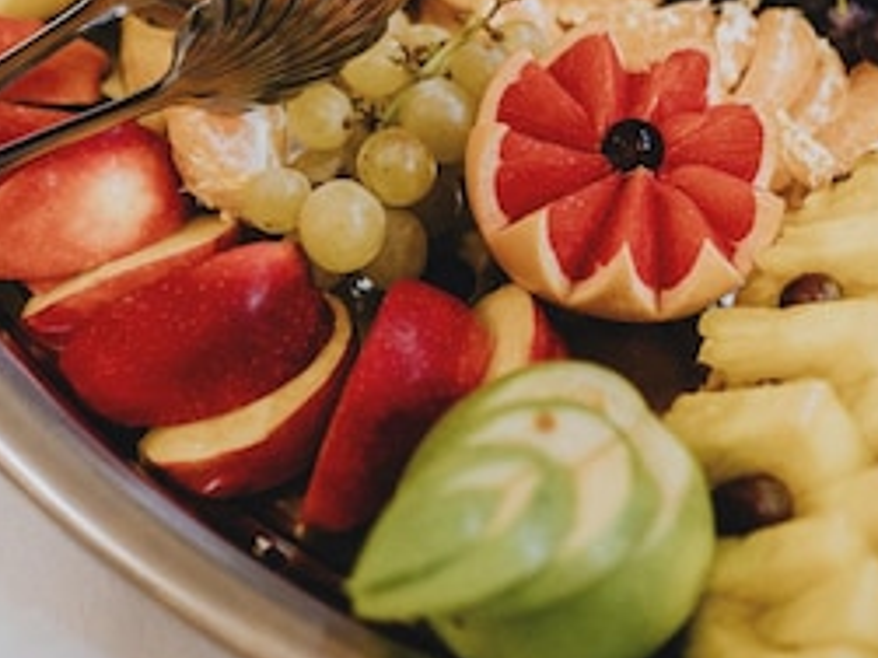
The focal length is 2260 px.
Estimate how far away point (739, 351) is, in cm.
56.8
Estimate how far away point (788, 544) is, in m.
0.52
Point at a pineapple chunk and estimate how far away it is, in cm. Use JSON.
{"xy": [802, 341], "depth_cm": 55.9}
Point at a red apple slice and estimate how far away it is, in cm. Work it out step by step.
Position in the image: (201, 337)
Edge pixels: (75, 386), (316, 292)
Size in the image = √((316 − 75)² + (386 − 292)²) = 259 px
Actual size ≈ 6.6 cm
Distance = focal length × actual size / size in the image = 2260 × 6.6 / 259 = 57.6 cm
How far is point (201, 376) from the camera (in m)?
0.57
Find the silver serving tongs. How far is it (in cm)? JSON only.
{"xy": [211, 64], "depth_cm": 58.7}
